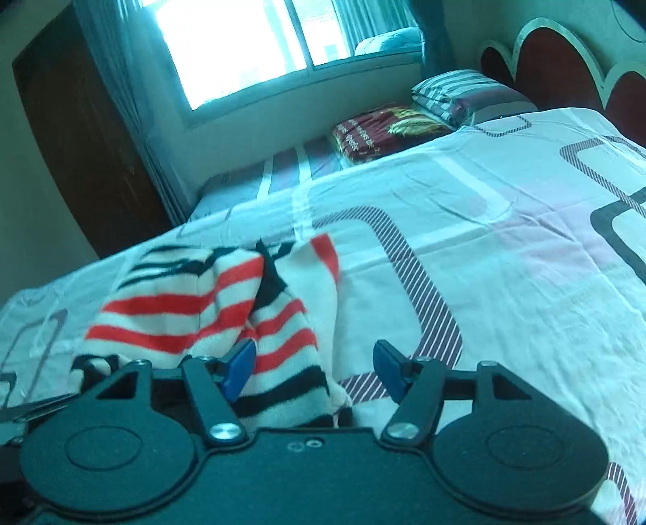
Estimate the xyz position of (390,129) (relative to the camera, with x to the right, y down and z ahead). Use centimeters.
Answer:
(32.7, -64.7, 119.9)

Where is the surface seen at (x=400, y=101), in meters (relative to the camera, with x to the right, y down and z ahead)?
(0.544, -1.128, 1.670)

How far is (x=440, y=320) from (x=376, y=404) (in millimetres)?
88

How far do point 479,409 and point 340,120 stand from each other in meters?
1.951

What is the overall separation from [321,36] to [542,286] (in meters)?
3.184

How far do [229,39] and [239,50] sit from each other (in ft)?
0.370

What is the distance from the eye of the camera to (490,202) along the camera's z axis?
12.61 inches

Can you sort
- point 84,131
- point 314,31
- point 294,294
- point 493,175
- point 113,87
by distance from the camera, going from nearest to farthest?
point 294,294 → point 493,175 → point 113,87 → point 84,131 → point 314,31

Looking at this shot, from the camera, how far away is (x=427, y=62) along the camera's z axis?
4.809 ft

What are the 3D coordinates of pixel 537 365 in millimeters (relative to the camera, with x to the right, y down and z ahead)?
(160, 65, 167)

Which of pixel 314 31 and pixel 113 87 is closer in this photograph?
pixel 113 87

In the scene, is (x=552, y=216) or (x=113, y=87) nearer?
(x=552, y=216)

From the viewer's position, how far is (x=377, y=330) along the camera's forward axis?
243mm

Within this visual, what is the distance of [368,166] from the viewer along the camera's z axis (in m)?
0.490

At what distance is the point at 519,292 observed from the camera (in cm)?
21.9

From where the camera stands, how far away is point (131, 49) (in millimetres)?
1150

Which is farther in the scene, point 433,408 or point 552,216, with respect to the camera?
point 552,216

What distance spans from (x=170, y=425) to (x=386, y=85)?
6.708 ft

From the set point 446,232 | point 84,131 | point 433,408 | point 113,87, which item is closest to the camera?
point 433,408

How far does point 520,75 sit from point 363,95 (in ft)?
3.315

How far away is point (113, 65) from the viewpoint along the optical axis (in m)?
1.142

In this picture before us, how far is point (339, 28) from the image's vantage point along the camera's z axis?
2.291 metres

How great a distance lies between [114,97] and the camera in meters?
1.283
